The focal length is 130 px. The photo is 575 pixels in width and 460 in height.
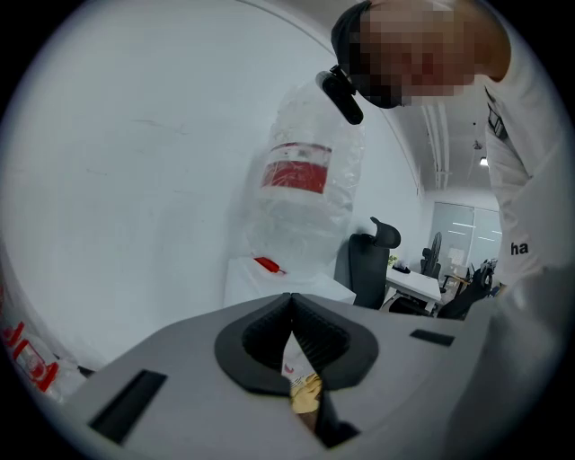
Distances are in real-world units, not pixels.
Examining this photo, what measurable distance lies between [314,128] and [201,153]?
0.30m

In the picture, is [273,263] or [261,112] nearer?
[273,263]

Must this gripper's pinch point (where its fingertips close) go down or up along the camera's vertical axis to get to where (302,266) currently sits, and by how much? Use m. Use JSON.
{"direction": "down", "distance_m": 0.029}

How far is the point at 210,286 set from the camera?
1.207ft

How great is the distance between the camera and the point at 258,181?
1.332 feet

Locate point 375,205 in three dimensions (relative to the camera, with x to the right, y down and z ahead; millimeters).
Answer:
(636, -164, 873)

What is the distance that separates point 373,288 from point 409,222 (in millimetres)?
1624

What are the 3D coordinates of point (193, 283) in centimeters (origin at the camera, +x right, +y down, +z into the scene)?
(-28.1, 16.6, 34.0)

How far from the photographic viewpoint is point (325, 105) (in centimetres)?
21.0

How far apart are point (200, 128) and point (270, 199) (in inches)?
12.17

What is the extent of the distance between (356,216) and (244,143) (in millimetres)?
679

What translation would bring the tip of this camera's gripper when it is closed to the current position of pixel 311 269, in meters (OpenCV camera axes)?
(0.045, 0.041, 0.185)

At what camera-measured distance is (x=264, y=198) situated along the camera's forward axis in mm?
276

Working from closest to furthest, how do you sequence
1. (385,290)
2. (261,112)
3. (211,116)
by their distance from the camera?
(211,116) < (261,112) < (385,290)

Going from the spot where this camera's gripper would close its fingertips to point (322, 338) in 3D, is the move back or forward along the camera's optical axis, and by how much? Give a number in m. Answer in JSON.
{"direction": "back", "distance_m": 0.042}

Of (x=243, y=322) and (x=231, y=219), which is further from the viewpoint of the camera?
(x=231, y=219)

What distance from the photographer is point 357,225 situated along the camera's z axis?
762 millimetres

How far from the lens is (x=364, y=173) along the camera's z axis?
73.0cm

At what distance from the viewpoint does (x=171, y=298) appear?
305mm

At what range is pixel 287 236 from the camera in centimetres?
25.7

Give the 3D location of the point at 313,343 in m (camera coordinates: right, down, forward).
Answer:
(0.017, 0.080, 0.076)

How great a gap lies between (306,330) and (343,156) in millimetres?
292

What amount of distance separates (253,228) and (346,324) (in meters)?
0.26

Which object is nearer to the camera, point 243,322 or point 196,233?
point 243,322

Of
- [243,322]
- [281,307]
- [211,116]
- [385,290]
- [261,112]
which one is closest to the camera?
[243,322]

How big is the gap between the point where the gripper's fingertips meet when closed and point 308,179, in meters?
0.20

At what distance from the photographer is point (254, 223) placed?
287 mm
